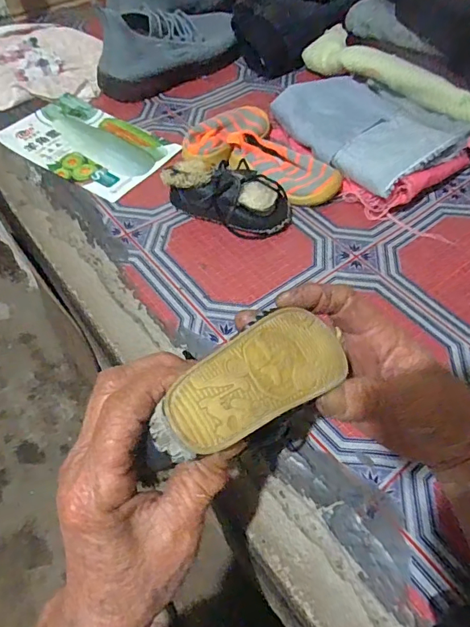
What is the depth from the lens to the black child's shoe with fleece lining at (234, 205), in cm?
45.3
